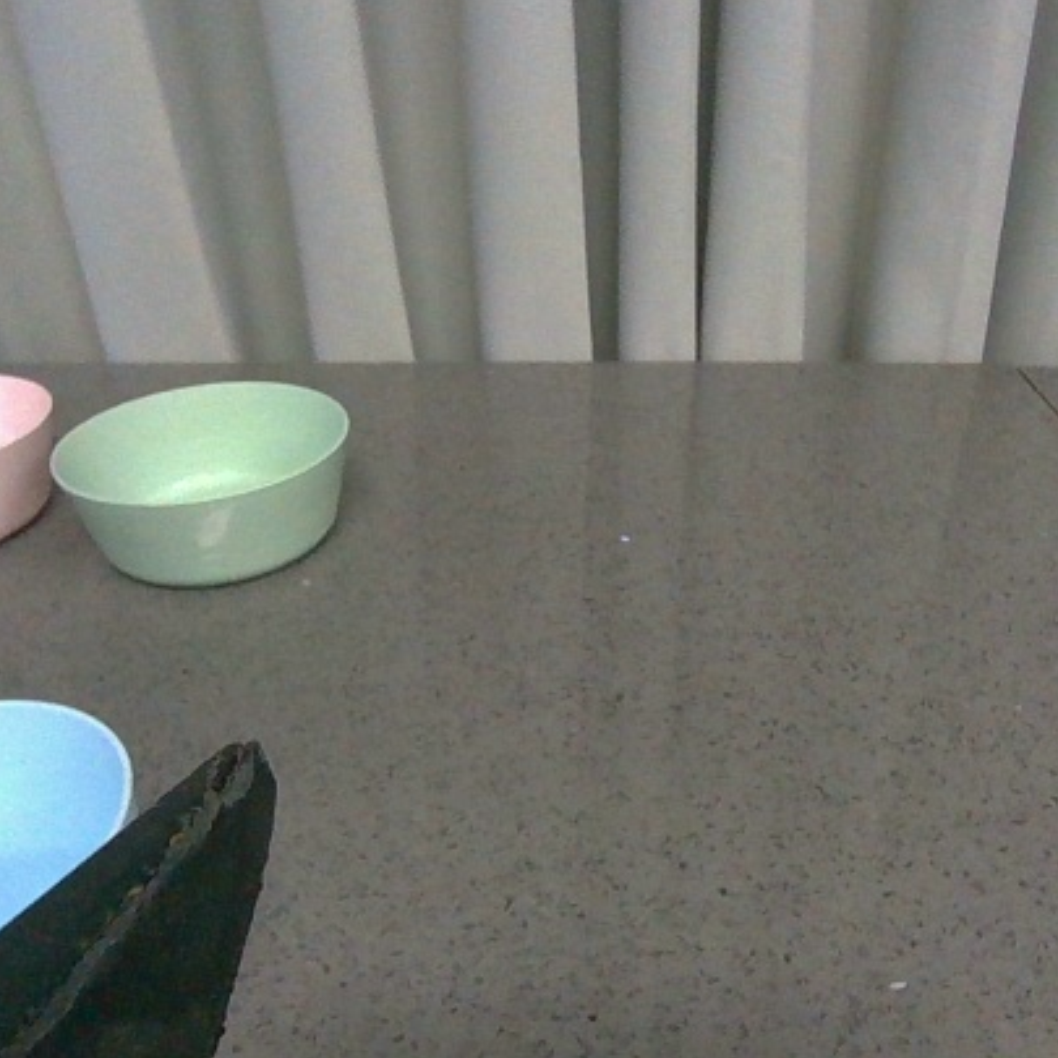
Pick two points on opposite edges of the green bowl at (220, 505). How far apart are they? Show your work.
True span ≈ 11.0 cm
Opposite edges: (58, 483), (340, 483)
Span in the image = 340 - 58 = 282 px
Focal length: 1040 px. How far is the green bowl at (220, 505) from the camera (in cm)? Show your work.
Distance from the camera = focal length × true span / span in the image = 1040 × 11.0 / 282 = 40.6 cm
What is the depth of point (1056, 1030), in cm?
24.4
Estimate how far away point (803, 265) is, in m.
0.616
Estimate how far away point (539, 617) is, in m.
0.396
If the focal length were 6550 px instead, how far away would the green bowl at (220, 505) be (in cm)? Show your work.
Distance from the camera = focal length × true span / span in the image = 6550 × 11.0 / 282 = 255.5 cm
